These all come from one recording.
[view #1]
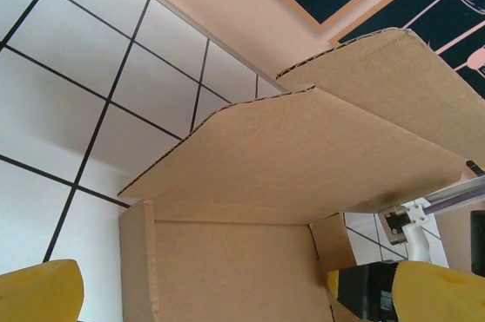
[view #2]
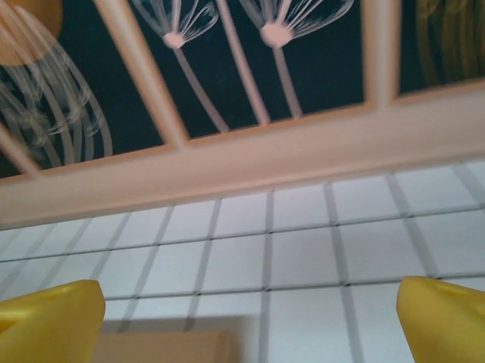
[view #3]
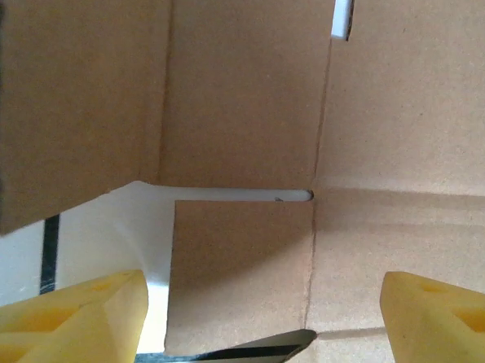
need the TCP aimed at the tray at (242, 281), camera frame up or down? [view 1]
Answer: Down.
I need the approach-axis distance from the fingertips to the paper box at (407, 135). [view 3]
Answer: About 0.043 metres.
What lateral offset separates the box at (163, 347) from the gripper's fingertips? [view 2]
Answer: Left 0.099 metres.
